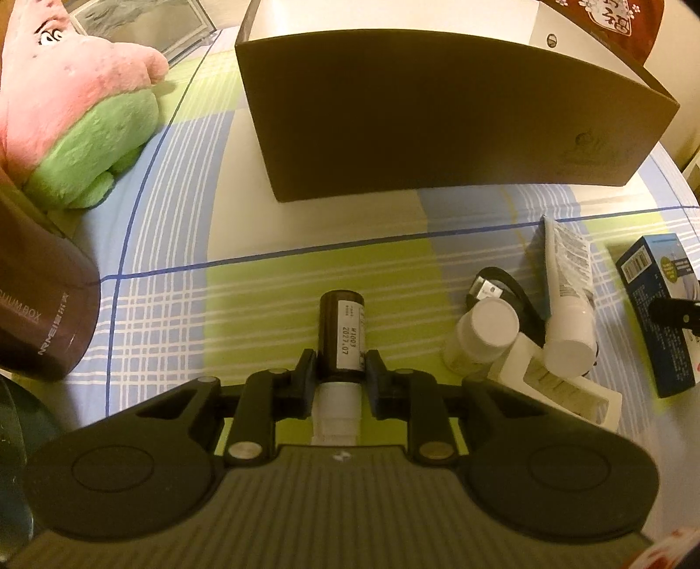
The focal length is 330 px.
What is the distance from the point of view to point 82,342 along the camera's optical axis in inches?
6.52

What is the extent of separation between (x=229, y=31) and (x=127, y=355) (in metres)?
0.498

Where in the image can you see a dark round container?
(44,315)

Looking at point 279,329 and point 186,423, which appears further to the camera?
point 279,329

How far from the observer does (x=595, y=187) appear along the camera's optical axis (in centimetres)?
22.7

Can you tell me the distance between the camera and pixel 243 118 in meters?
0.266

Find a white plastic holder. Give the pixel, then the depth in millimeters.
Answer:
(551, 381), 133 millimeters

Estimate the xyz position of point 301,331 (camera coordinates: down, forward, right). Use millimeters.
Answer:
(30, 180, -22)

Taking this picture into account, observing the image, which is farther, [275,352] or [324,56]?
[275,352]

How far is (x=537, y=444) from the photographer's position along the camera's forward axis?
5.5cm

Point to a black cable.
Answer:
(518, 293)

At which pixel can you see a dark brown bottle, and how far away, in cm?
(341,333), 14.2 cm

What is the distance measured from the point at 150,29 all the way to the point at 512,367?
524 mm

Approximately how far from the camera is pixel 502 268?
7.65 inches

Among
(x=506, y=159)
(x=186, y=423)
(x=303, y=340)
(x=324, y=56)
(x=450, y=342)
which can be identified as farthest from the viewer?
(x=506, y=159)

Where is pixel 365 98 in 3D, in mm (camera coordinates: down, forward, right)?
(-92, 149, 13)

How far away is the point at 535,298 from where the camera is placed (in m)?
0.184

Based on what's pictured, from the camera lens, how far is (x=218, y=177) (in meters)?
0.232

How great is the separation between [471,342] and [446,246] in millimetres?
84

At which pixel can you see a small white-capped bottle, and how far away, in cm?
(486,328), 13.0 cm

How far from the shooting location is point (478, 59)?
0.126 metres

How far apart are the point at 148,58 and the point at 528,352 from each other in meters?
0.392
